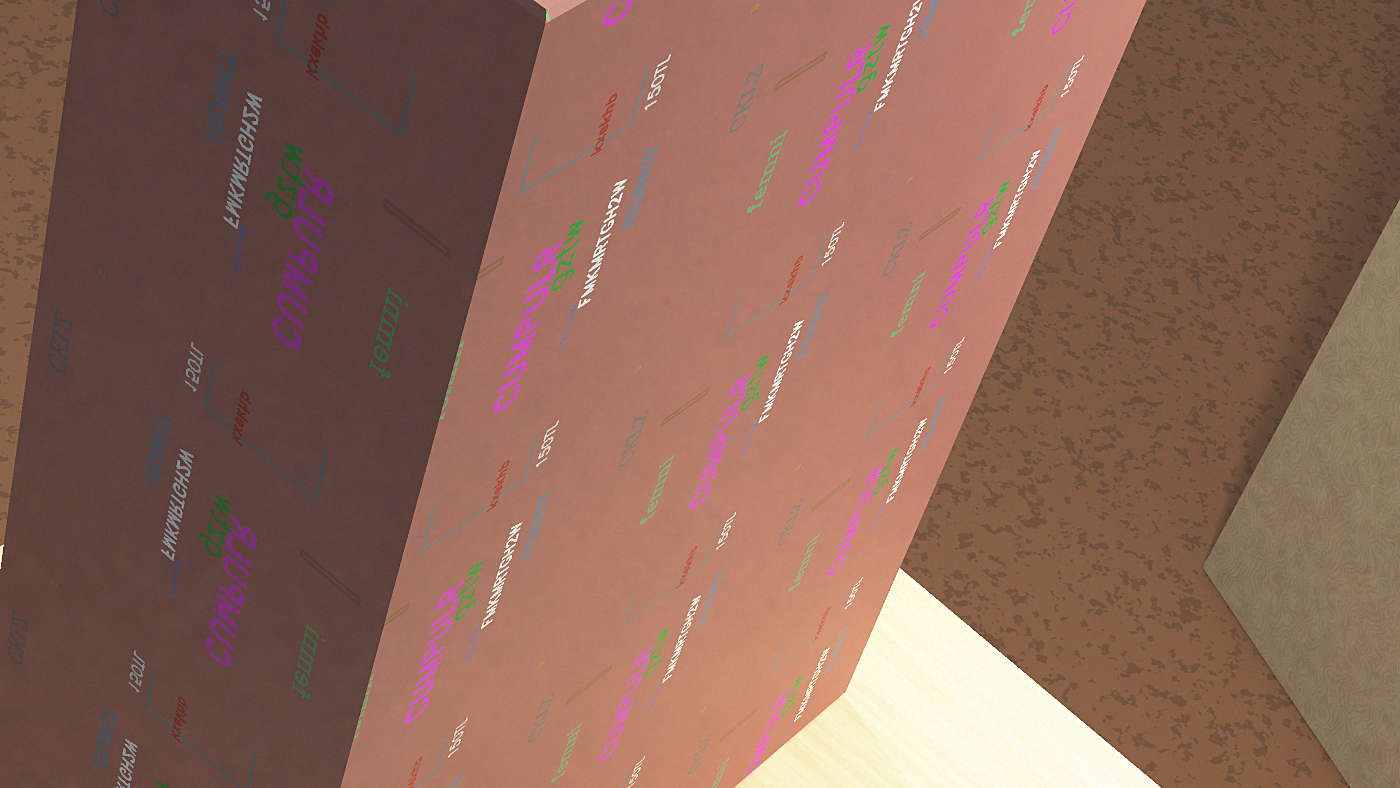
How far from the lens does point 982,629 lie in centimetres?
258.1

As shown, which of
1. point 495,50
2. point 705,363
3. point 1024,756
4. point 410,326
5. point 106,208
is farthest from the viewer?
point 1024,756

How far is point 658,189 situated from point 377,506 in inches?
1.90

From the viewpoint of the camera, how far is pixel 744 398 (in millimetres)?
430

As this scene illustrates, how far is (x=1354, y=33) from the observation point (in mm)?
3276

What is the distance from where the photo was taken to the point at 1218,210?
3.02 metres

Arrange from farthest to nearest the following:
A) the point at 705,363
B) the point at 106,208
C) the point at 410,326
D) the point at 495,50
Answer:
the point at 705,363
the point at 106,208
the point at 410,326
the point at 495,50

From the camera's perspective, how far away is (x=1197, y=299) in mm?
2927

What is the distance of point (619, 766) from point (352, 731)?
0.341 ft

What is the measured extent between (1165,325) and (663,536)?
8.171 feet

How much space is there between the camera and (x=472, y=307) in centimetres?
34.1

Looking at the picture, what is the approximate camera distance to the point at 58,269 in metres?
0.39

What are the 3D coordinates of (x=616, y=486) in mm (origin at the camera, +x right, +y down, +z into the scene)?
(-11, 12, 411)

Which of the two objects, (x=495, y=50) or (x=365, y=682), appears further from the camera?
(x=365, y=682)

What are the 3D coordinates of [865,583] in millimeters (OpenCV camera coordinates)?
(28, 32, 538)

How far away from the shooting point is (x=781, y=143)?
383mm

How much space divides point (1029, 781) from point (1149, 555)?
7.017ft

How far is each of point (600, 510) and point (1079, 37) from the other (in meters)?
0.10

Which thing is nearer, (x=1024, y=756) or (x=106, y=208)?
(x=106, y=208)

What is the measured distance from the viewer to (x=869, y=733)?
1.866 feet

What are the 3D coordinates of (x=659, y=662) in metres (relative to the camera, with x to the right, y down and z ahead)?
(-0.006, 0.039, 0.473)

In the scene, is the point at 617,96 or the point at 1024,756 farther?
the point at 1024,756

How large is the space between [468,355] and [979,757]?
9.65 inches
